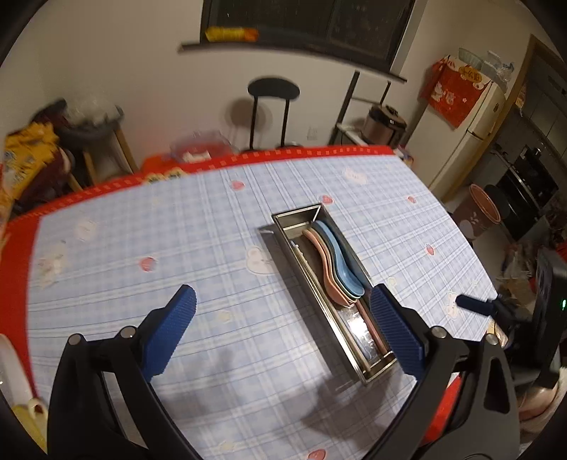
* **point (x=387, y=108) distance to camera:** 115 centimetres
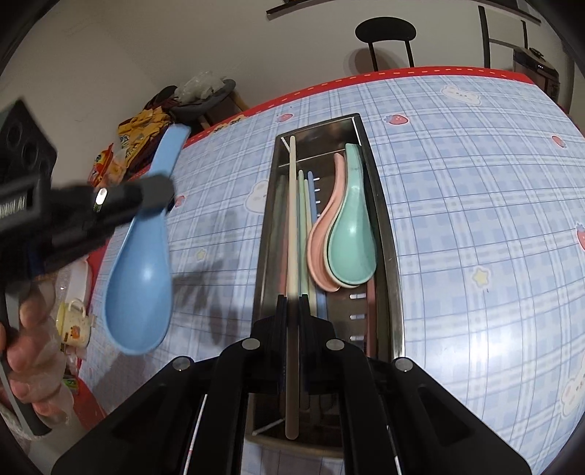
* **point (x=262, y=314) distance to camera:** 15 centimetres
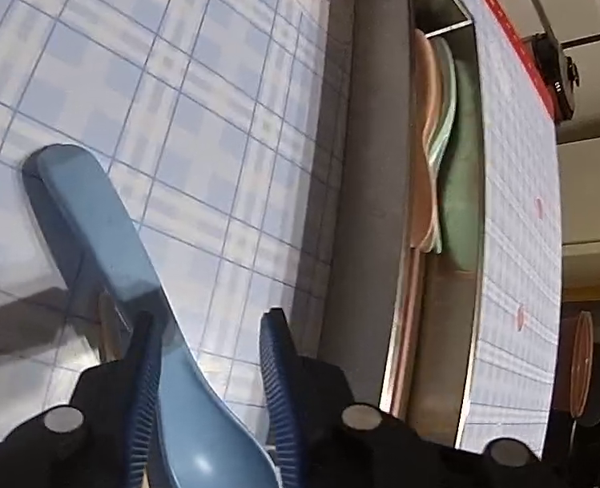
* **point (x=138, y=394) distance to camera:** 9 centimetres
